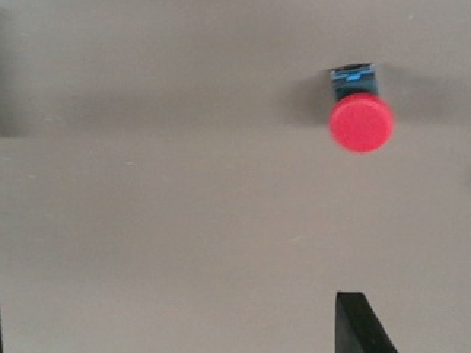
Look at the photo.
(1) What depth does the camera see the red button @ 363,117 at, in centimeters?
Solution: The camera is 34.5 centimeters from the red button @ 363,117.
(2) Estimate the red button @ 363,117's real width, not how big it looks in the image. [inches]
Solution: Something like 1.5 inches.
